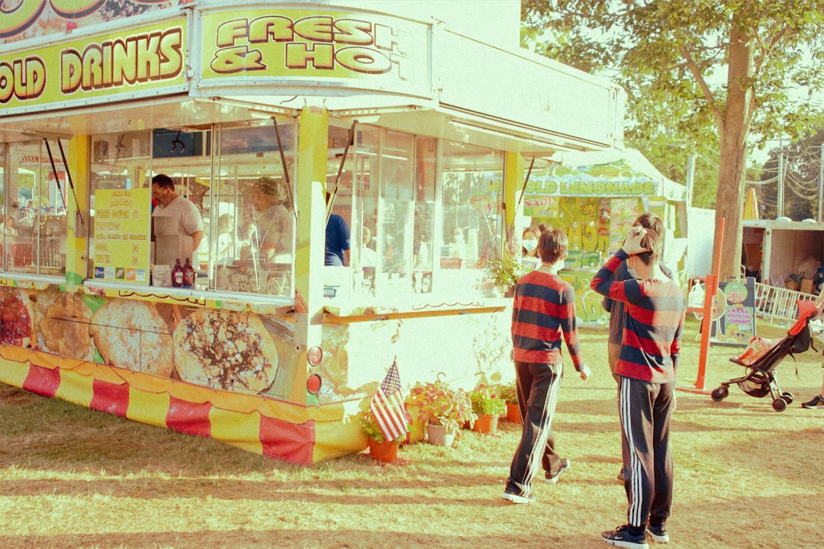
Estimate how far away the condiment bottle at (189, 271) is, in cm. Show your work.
Opposite edges: (188, 257), (188, 288)
Real size ≈ 27.5 cm
Size in the image = 288 - 257 = 31 px
Focal length ≈ 790 px
Depth = focal length · real size / size in the image = 790 · 27.5 / 31 = 700.8 cm
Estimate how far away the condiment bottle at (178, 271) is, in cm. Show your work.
Opposite edges: (177, 258), (177, 287)
Real size ≈ 26.1 cm
Size in the image = 287 - 258 = 29 px
Depth = focal length · real size / size in the image = 790 · 26.1 / 29 = 711.0 cm
